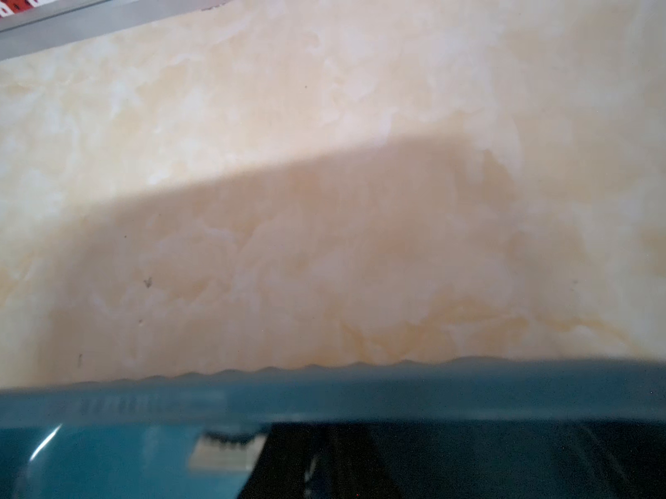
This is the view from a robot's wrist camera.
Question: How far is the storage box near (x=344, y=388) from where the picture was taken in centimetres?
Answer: 7.1 cm

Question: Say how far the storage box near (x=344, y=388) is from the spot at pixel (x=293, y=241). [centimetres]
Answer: 6.2 cm

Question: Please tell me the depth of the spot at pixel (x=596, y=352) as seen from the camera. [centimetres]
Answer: 9.6 cm

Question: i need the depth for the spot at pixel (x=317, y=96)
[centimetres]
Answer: 12.5 cm

